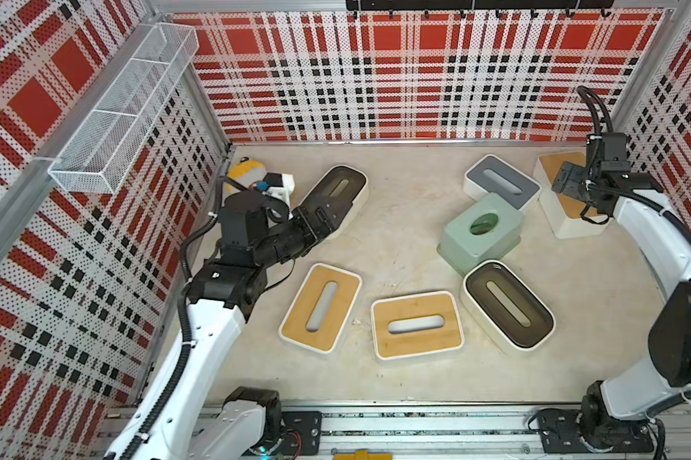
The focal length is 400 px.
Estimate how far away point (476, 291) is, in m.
0.86
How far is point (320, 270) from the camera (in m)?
0.91
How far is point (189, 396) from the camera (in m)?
0.43
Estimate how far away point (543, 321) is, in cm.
84.1
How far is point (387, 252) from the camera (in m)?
1.00
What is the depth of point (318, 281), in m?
0.89
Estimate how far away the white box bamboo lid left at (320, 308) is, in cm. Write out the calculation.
Opposite edges: (305, 348), (335, 267)
True size ≈ 17.6 cm
Size in pixels = √((335 - 305)² + (348 - 267)²) = 86 px
Distance from the camera = focal length · true size / size in pixels = 400 · 17.6 / 86 = 81.9 cm
